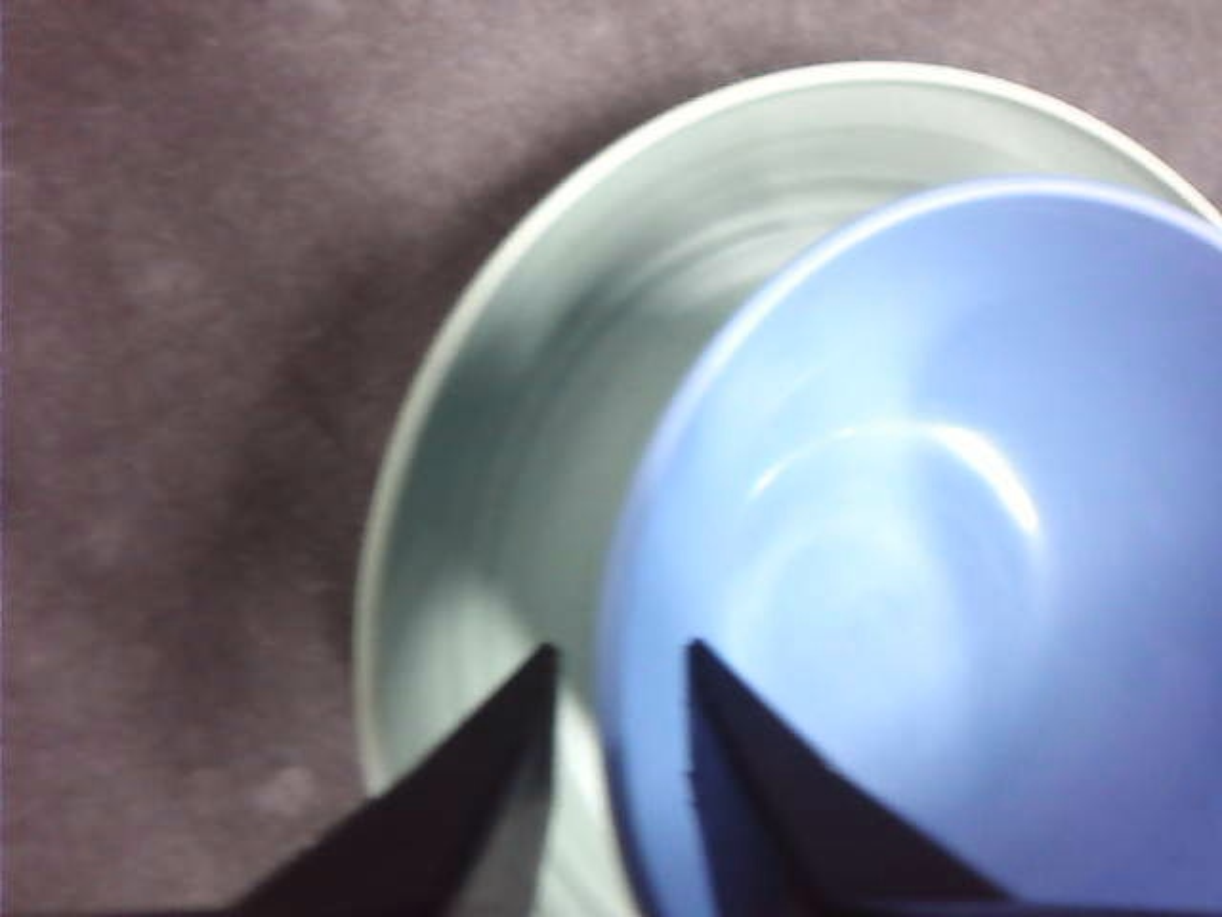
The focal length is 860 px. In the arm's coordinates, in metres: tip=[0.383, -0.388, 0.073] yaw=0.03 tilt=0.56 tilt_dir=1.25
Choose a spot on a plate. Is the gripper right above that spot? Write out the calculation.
Plate: at (558, 362)
Where the gripper would land: (632, 668)
Gap right in the picture ≈ -0.007 m
Gap up in the picture ≈ 0.052 m
Picture right, in the arm's axes = (cos(yaw), sin(yaw)) = (cos(0.03), sin(0.03)) = (1.000, 0.030)
Picture up, in the arm's axes = (-sin(yaw), cos(yaw)) = (-0.030, 1.000)
Move = gap right × picture right + gap up × picture up = -0.007 × (1.000, 0.030) + 0.052 × (-0.030, 1.000) = (-0.009, 0.052) m
New position = tip + move = (0.383, -0.388) + (-0.009, 0.052) = (0.374, -0.336) m
Distance to move = √((-0.009)² + 0.052²) = 0.053 m
Lined up (within 0.02 m)? 0.053 ≥ 0.02, so no
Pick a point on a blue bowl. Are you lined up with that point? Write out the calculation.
Blue bowl: at (927, 491)
Where the gripper would land: (632, 668)
Gap right in the picture ≈ 0.061 m
Gap up in the picture ≈ 0.030 m
Picture right, in the arm's axes = (cos(yaw), sin(yaw)) = (cos(0.03), sin(0.03)) = (1.000, 0.030)
Picture up, in the arm's axes = (-sin(yaw), cos(yaw)) = (-0.030, 1.000)
Move = gap right × picture right + gap up × picture up = 0.061 × (1.000, 0.030) + 0.030 × (-0.030, 1.000) = (0.060, 0.032) m
New position = tip + move = (0.383, -0.388) + (0.060, 0.032) = (0.443, -0.356) m
Distance to move = √(0.060² + 0.032²) = 0.068 m
Lined up (within 0.02 m)? 0.068 ≥ 0.02, so no
